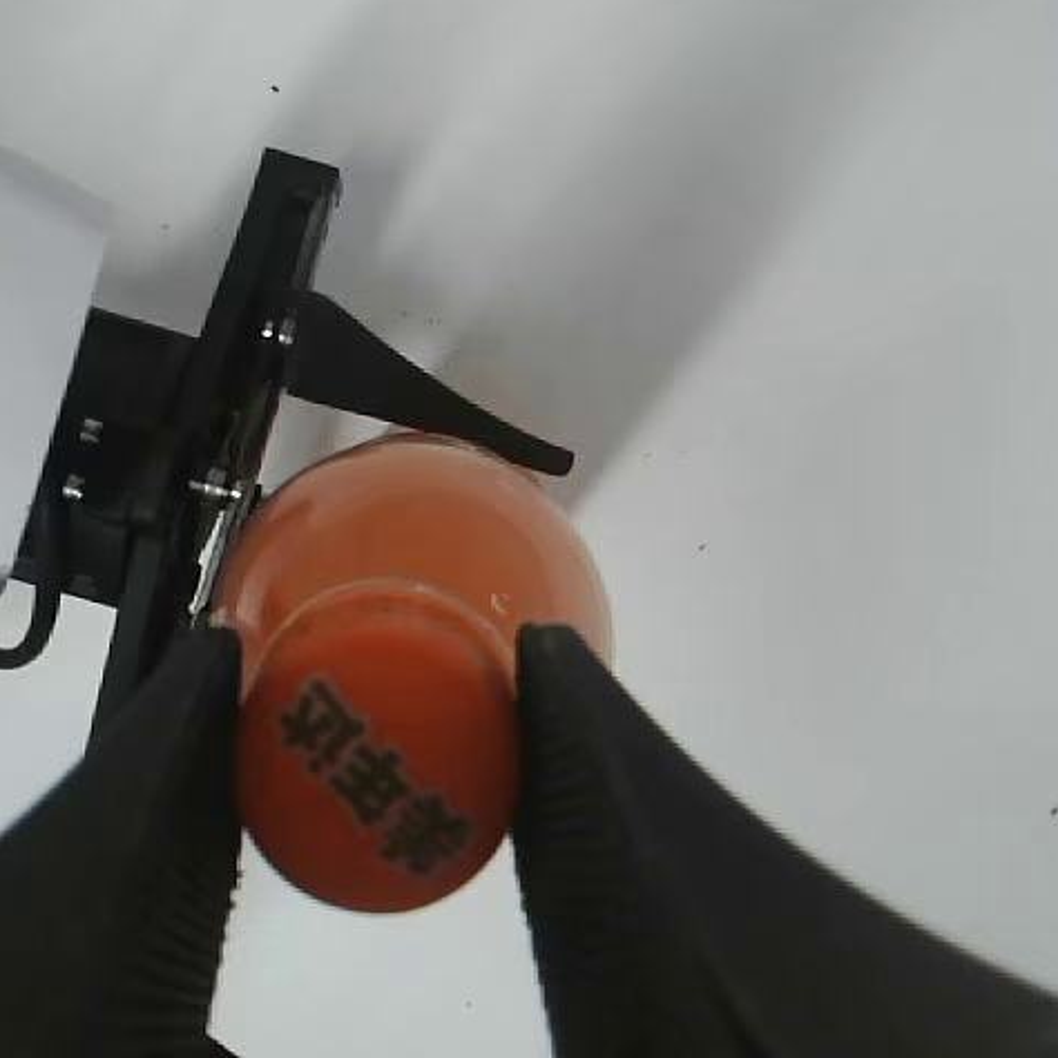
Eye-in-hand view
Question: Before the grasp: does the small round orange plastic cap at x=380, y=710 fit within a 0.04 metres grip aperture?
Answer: Yep

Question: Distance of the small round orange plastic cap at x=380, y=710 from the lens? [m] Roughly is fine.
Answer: 0.10

